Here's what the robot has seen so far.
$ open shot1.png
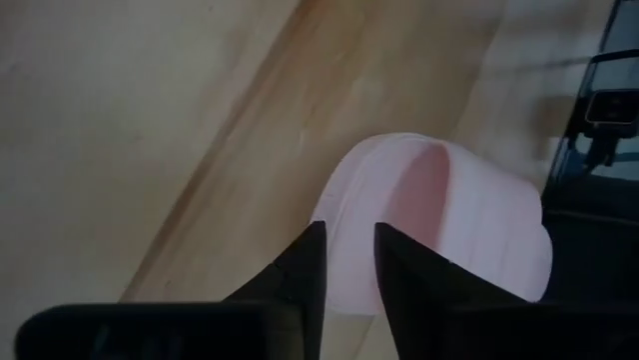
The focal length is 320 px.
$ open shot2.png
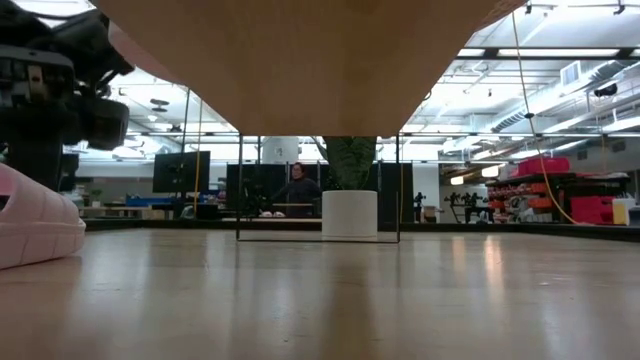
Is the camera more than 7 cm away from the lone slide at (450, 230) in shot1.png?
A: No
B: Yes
B: Yes
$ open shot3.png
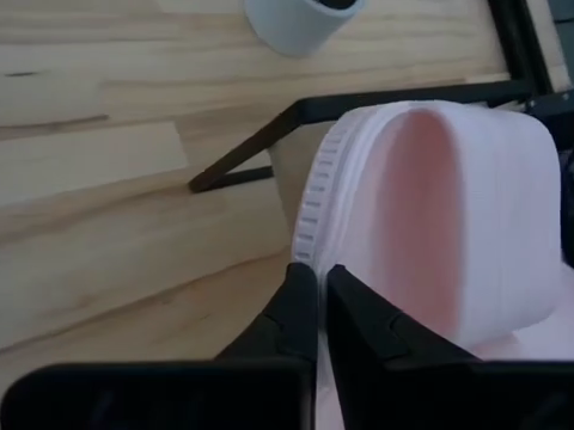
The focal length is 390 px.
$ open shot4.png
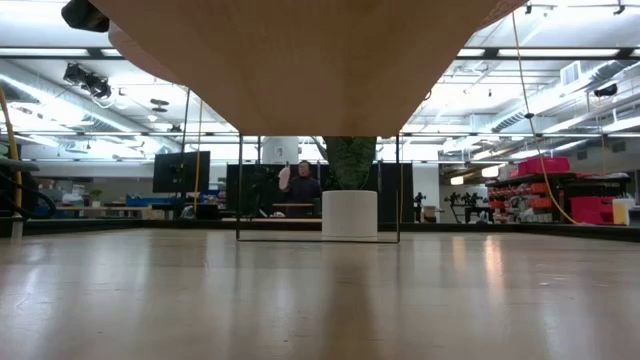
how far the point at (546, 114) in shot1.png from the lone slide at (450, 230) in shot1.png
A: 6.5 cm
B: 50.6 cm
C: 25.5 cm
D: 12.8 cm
C: 25.5 cm
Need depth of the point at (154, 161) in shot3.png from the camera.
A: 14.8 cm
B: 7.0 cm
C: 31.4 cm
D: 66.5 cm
C: 31.4 cm
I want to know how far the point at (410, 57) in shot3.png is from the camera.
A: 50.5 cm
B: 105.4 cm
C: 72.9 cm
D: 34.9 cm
A: 50.5 cm
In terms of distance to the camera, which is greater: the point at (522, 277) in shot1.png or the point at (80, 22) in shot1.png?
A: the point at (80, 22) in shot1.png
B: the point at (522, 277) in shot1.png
B: the point at (522, 277) in shot1.png
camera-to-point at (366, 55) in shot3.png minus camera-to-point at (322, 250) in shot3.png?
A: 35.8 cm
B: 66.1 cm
A: 35.8 cm
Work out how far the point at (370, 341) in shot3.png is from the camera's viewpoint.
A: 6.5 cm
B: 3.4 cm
A: 6.5 cm
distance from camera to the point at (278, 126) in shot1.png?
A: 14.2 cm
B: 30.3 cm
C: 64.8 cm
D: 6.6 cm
A: 14.2 cm
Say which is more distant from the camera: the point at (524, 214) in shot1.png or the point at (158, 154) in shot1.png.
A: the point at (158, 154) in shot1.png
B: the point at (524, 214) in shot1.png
B: the point at (524, 214) in shot1.png
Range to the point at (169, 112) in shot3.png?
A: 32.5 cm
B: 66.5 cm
A: 32.5 cm
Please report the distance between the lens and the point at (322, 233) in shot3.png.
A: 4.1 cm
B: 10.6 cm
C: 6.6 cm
B: 10.6 cm
